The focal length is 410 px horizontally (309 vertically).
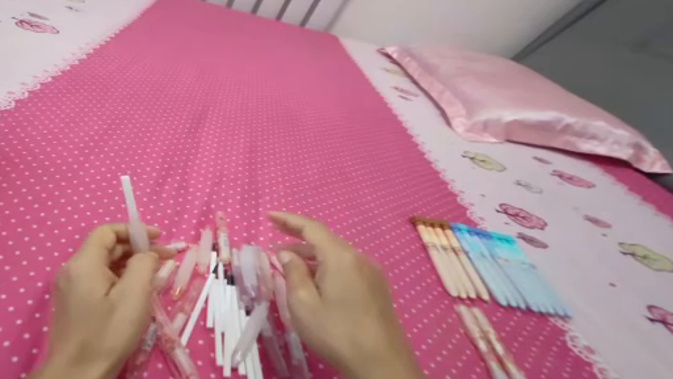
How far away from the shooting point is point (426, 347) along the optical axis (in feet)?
1.35

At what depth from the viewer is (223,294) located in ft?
1.14

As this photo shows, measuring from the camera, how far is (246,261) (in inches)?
14.98

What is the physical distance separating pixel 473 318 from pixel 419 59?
3.947 feet

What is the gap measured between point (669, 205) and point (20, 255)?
1.24m

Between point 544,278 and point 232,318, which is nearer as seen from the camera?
point 232,318

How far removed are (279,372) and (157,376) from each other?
0.09 metres

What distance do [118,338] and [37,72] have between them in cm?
55.1

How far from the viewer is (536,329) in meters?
0.52

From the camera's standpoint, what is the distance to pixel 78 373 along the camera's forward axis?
0.18 meters

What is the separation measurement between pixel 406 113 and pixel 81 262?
0.93 meters

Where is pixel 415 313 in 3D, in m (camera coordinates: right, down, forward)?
(0.064, 0.152, 0.445)

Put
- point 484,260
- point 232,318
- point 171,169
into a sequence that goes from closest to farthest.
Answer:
point 232,318 → point 171,169 → point 484,260

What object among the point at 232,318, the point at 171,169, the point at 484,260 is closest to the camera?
the point at 232,318

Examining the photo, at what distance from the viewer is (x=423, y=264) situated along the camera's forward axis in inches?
20.45

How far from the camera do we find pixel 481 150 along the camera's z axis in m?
1.01

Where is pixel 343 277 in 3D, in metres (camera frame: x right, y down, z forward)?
(0.000, 0.064, 0.246)

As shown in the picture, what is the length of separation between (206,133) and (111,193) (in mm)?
226

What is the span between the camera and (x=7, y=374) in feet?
0.69

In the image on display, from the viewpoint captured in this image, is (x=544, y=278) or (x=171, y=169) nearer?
(x=171, y=169)

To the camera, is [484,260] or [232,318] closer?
[232,318]

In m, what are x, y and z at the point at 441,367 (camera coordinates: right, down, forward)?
(0.076, 0.191, 0.400)

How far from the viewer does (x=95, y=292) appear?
0.666 feet
